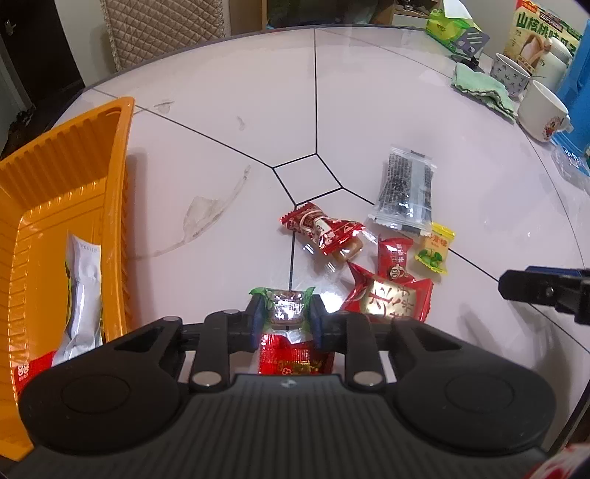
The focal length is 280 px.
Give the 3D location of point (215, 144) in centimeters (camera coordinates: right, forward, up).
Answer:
(-7.0, 25.1, 8.6)

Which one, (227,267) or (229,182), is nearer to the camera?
(227,267)

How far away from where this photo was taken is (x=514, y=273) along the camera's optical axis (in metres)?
0.12

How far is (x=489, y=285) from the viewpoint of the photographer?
184 millimetres

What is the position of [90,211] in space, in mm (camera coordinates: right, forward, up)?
(-183, 207, 20)

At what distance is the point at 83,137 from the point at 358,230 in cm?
24.9

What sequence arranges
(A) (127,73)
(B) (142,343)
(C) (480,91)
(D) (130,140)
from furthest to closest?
(A) (127,73) > (C) (480,91) > (D) (130,140) > (B) (142,343)

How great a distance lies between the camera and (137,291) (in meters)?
0.18

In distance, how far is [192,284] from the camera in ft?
0.60

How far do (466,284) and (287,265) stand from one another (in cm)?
14.6

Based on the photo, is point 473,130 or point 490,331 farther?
point 473,130

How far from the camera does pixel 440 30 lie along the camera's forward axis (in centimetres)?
45.0

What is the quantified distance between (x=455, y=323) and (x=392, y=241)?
0.08 metres

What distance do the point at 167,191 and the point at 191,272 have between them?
3.25 inches

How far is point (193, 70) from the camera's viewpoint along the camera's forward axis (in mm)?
335

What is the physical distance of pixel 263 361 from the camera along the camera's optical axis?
14.3cm

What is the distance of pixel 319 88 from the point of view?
1.008ft
